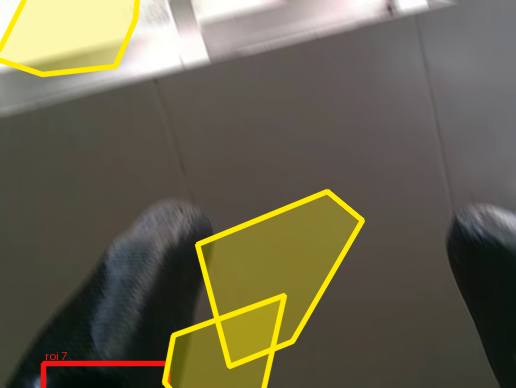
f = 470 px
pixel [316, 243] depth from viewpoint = 0.35 m
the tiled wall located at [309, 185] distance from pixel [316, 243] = 0.04 m
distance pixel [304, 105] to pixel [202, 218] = 0.24 m
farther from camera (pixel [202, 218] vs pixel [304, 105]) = pixel [304, 105]
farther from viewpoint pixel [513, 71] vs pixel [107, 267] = pixel [513, 71]
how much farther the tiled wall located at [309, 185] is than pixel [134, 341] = 0.27 m
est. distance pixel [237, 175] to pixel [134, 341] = 0.27 m
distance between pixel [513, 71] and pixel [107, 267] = 0.37 m
